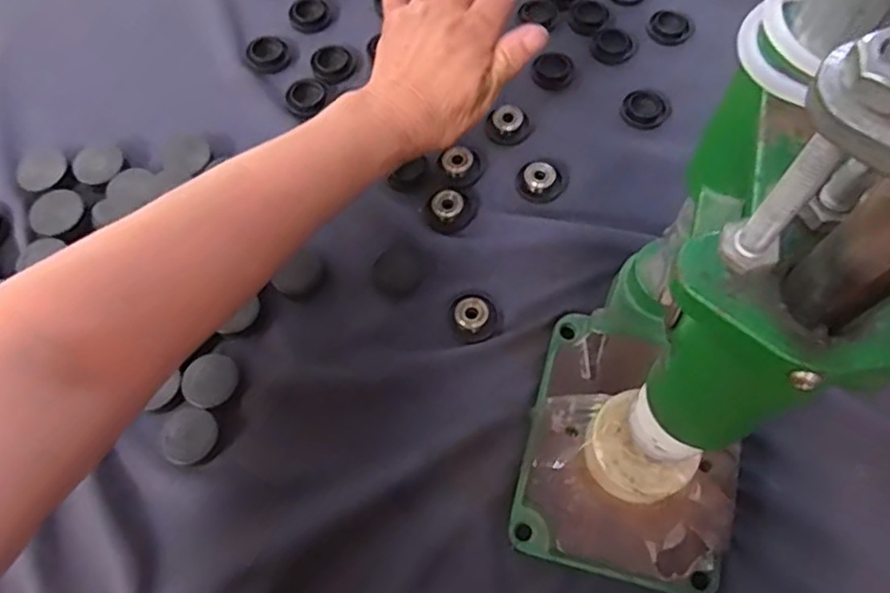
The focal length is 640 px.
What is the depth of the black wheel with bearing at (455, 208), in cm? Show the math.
Endpoints: (424, 211), (477, 211)
Physical span: about 3.7 cm
Apparent span = 477 - 424 = 53 px
Distance = focal length * physical span / apparent span = 640 * 3.7 / 53 = 44.7 cm
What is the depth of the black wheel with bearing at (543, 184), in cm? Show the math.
Endpoints: (517, 181), (564, 181)
Physical span: about 3.3 cm
Apparent span = 564 - 517 = 47 px
Distance = focal length * physical span / apparent span = 640 * 3.3 / 47 = 44.9 cm
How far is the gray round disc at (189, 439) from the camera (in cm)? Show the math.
Endpoints: (188, 405), (188, 466)
Physical span: about 3.6 cm
Apparent span = 466 - 405 = 61 px
Distance = focal length * physical span / apparent span = 640 * 3.6 / 61 = 37.8 cm
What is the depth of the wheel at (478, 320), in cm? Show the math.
Endpoints: (475, 293), (475, 342)
Physical span: about 3.2 cm
Apparent span = 342 - 293 = 49 px
Distance = focal length * physical span / apparent span = 640 * 3.2 / 49 = 41.8 cm
